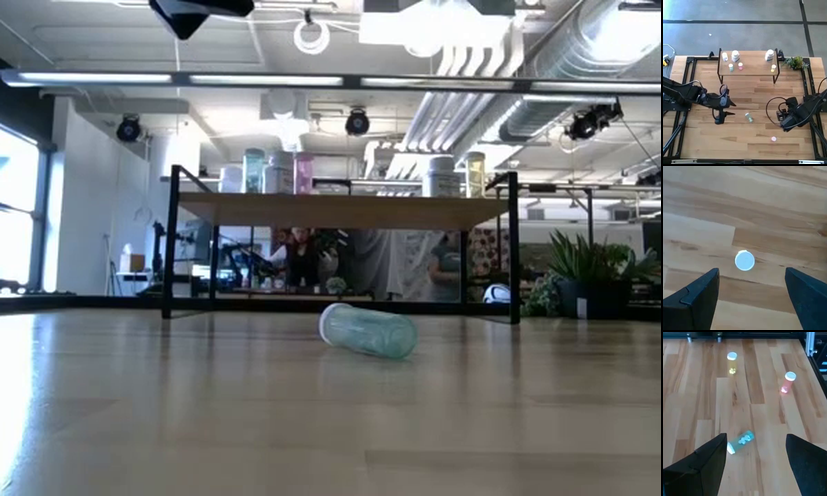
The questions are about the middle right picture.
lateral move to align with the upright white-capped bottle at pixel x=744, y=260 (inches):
0.2 to the left
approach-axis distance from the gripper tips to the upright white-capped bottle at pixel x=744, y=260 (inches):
3.4
